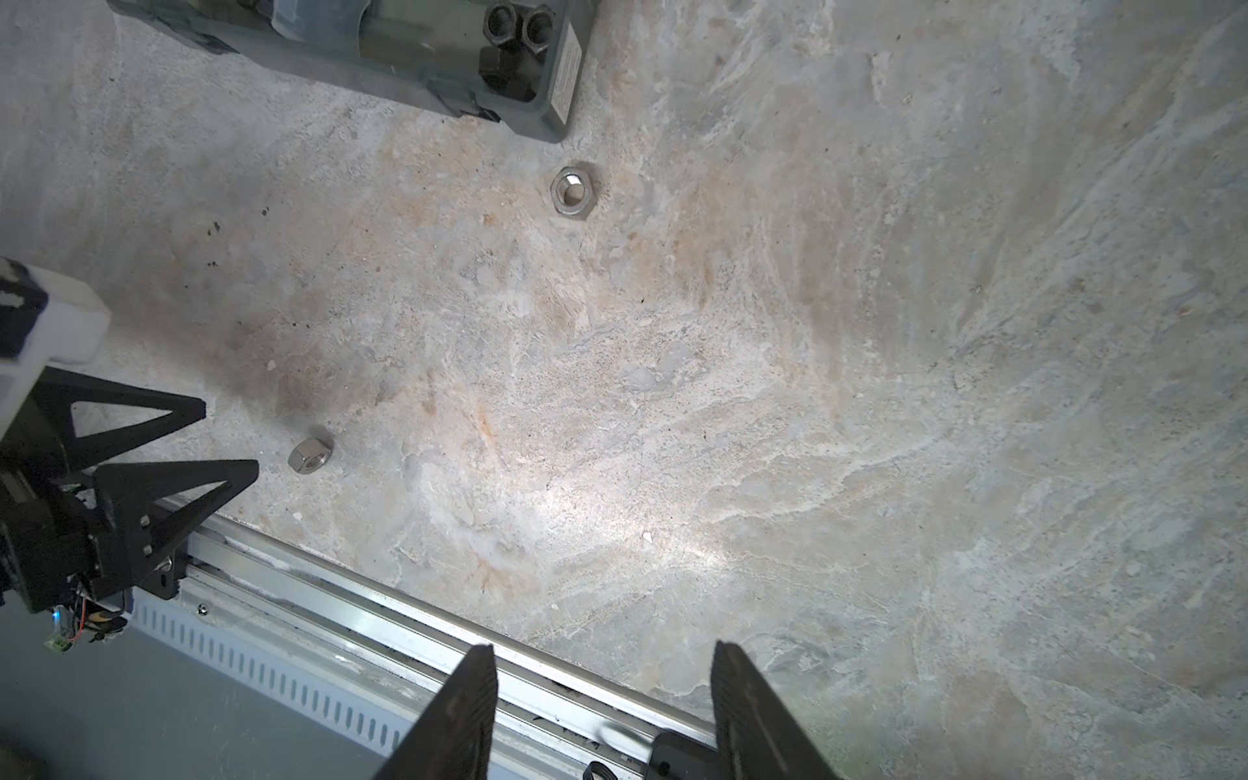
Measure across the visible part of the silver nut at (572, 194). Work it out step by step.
True size: about 2.9 cm
Opposite edges: (564, 168), (581, 219)
Size in the image = sqrt((581 - 564)^2 + (219 - 168)^2) = 54 px
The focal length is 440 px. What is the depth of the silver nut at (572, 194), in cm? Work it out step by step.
Distance = focal length * true size / size in the image = 440 * 2.9 / 54 = 23.6 cm
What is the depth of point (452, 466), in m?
0.307
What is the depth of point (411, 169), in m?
0.285
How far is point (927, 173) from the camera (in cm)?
22.0
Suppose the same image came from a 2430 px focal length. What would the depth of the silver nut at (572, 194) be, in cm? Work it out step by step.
Distance = focal length * true size / size in the image = 2430 * 2.9 / 54 = 130.5 cm
